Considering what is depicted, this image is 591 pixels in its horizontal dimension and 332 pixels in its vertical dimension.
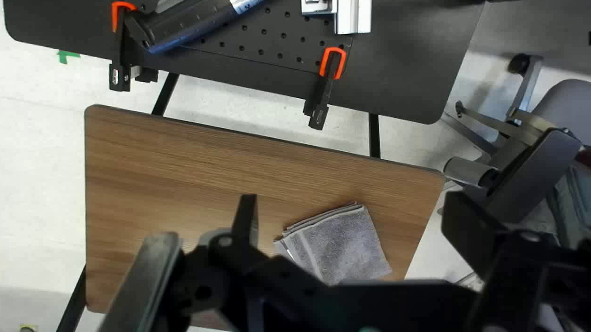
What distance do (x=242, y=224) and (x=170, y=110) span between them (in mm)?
1275

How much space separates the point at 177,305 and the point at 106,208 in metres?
0.628

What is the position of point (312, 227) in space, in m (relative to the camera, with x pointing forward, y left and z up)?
(0.639, -0.031, -0.114)

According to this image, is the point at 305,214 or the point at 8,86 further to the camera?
the point at 8,86

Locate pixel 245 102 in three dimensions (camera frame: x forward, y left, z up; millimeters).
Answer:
(1287, 187, 237)

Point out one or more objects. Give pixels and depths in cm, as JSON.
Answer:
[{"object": "towel", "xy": [344, 241], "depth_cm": 65.4}, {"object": "table", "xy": [182, 172], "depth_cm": 61.8}, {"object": "black worktable", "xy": [402, 88], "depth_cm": 54.6}]

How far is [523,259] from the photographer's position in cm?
9.7

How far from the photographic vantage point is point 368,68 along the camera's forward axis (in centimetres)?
53.4

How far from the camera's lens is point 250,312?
0.096 m

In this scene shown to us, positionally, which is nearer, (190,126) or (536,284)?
(536,284)

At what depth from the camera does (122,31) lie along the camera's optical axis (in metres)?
0.498

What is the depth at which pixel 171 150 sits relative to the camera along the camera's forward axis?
23.72 inches

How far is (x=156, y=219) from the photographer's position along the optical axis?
2.149ft

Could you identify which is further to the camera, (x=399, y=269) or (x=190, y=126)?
(x=399, y=269)

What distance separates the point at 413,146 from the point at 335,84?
2.862 ft

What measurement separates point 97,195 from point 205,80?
0.718 metres

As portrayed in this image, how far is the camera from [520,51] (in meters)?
1.146

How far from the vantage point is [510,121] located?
906mm
